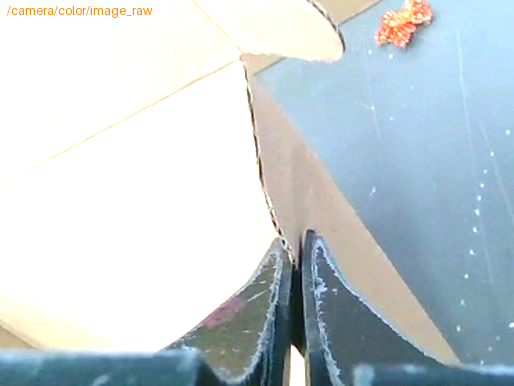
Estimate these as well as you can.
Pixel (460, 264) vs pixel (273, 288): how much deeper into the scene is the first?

That's about 20.8 cm.

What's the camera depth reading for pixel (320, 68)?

I'd estimate 44.8 cm.

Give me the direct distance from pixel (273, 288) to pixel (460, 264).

Estimated: 24.0 cm.

